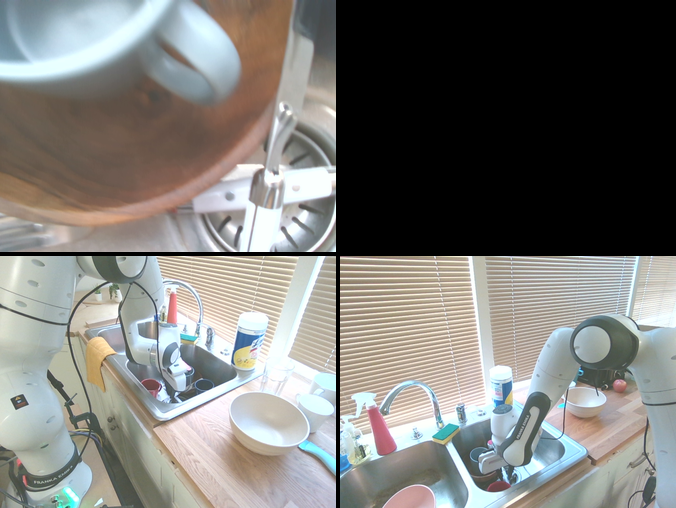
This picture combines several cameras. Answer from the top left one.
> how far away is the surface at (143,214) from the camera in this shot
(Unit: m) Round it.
0.12
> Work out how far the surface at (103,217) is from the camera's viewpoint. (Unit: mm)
123
